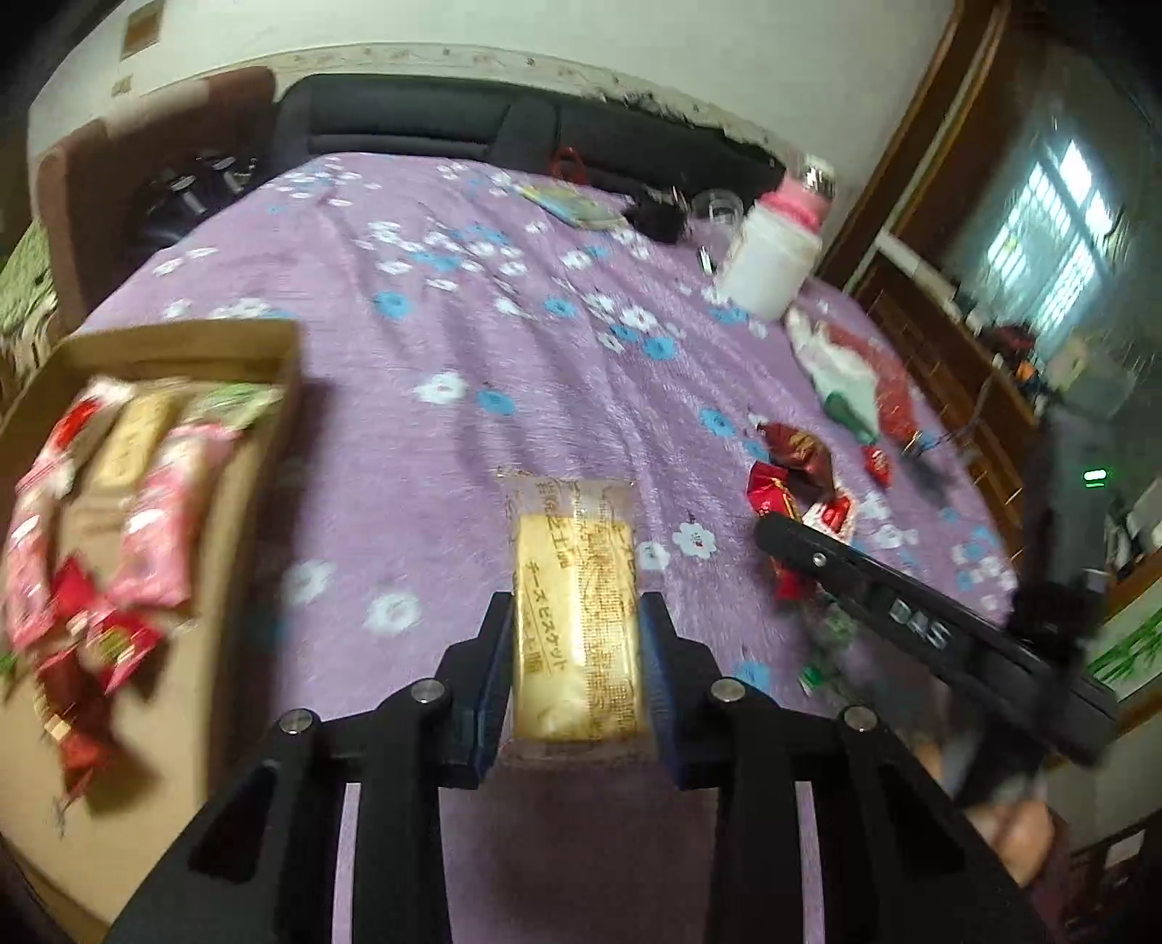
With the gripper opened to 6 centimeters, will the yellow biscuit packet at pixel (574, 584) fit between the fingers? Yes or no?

Yes

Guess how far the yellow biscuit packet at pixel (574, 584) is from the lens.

11.9 centimeters

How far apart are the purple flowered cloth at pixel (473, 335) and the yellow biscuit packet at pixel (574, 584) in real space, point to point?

19.7 centimeters

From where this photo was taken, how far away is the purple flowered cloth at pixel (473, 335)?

26.1 centimeters

